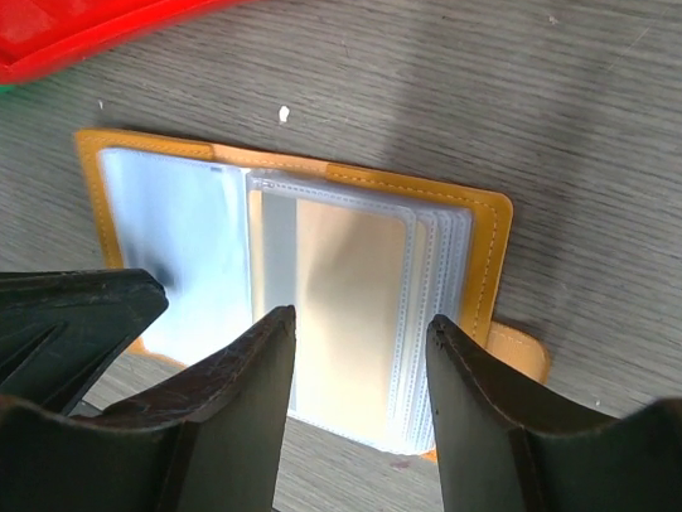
- distance between the point at [531, 44] and the point at [448, 49] (cm): 2.1
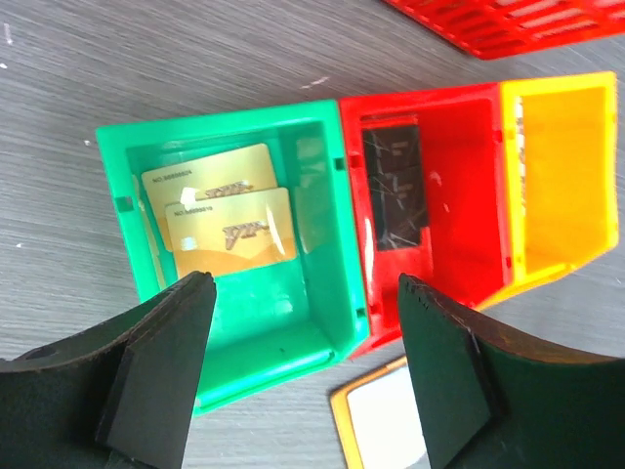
- distance between the point at [463, 240] and the point at [357, 275] (cm): 12.4
